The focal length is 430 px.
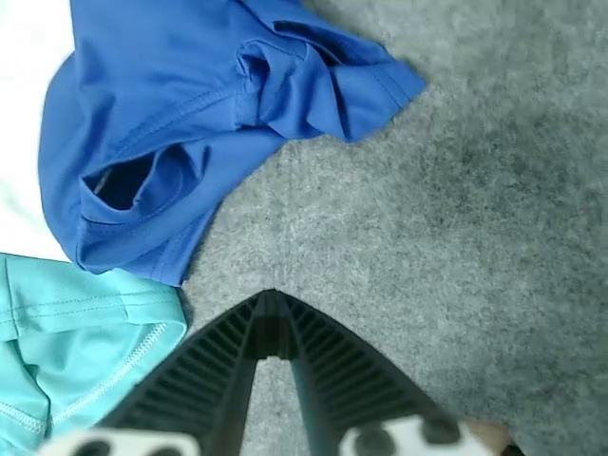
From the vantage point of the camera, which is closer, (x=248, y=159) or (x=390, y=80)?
(x=390, y=80)

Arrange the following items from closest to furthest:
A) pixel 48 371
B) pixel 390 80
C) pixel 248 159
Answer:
1. pixel 390 80
2. pixel 248 159
3. pixel 48 371

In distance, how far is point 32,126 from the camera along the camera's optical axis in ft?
0.811

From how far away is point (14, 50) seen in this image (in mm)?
249

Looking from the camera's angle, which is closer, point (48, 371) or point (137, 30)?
point (137, 30)

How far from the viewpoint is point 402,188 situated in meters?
0.229

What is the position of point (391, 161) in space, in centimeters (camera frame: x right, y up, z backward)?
(4.8, 3.6, -22.9)

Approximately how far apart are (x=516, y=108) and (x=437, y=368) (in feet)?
0.455

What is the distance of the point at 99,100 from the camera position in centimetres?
23.0

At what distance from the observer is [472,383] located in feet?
0.727

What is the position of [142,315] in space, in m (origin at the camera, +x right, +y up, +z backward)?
(-0.093, -0.050, -0.250)

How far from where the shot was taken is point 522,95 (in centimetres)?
21.7

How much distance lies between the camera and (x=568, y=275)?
0.214m

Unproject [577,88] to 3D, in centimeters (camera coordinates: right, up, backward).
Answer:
(13.6, 6.9, -21.2)

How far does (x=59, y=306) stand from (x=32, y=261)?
0.030m

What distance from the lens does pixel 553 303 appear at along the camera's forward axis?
0.216m

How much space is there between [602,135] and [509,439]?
15.9 centimetres

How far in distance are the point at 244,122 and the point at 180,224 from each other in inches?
2.66

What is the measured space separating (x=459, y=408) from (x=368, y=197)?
4.69 inches

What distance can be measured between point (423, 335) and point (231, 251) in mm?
115

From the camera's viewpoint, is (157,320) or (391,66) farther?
(157,320)

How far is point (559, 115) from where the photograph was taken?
21.4 cm

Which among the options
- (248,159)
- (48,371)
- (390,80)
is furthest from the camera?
(48,371)
